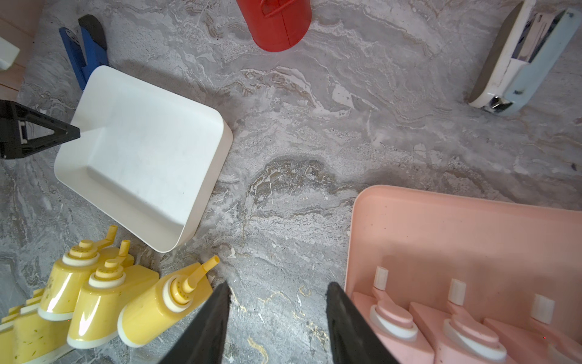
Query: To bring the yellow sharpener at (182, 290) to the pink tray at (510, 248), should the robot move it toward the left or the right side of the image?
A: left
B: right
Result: B
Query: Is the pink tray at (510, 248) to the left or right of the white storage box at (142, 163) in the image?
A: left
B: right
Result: B
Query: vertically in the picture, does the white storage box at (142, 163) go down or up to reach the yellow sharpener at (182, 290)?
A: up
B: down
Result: B
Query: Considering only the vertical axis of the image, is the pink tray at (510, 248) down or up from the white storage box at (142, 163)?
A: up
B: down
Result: B
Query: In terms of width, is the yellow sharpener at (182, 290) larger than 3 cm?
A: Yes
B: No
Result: A
